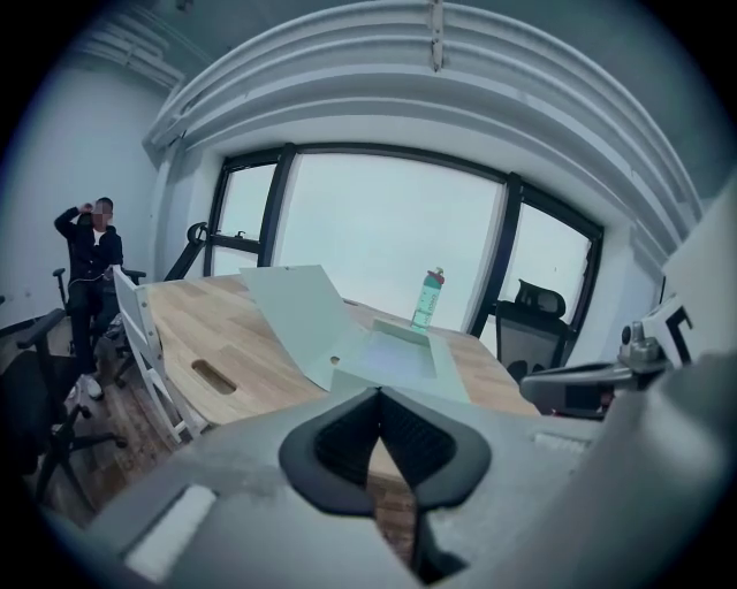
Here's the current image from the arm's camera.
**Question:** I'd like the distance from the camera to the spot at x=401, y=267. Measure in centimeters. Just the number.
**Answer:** 111.8

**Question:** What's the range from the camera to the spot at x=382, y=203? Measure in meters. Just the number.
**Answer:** 1.077

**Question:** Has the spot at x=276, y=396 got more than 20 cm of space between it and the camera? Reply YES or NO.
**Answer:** YES

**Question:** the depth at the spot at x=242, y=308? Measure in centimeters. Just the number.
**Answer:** 49.8

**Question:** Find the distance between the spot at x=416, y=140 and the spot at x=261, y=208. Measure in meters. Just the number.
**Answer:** 1.337

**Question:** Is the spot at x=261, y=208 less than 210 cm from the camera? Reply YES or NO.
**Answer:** YES

